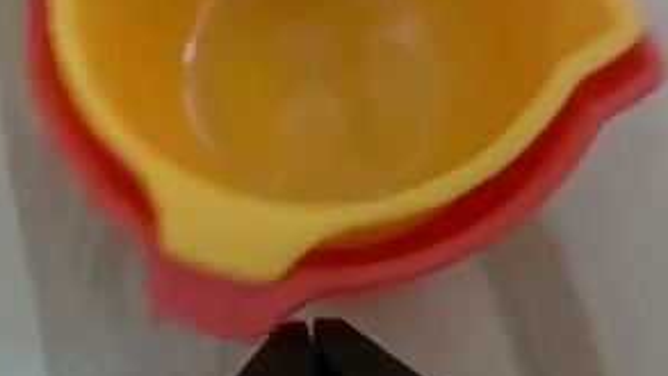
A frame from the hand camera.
What distance is there between the spot at (19, 12) and the spot at (416, 162) (millimeters)? Answer in JSON.
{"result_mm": 97}
Report the depth value at the spot at (347, 144). In millimeters, please. Answer in JSON.
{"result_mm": 140}
How much extra depth does the spot at (416, 162) have over the spot at (573, 144) (millimeters)? Answer in JSON.
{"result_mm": 36}
Guess how far the spot at (19, 12) is from the lens. In millimeters, please. Answer in JSON.
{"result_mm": 164}
From where this photo was taken, how far away is the spot at (450, 333) (millimeters)? Answer in JSON.
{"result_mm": 146}
Under 300 mm from the camera, the spot at (454, 372)? Answer in JSON.
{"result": true}
How far away does the spot at (418, 333) sit from the point where this was shot (millimeters)? Answer in JSON.
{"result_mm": 146}
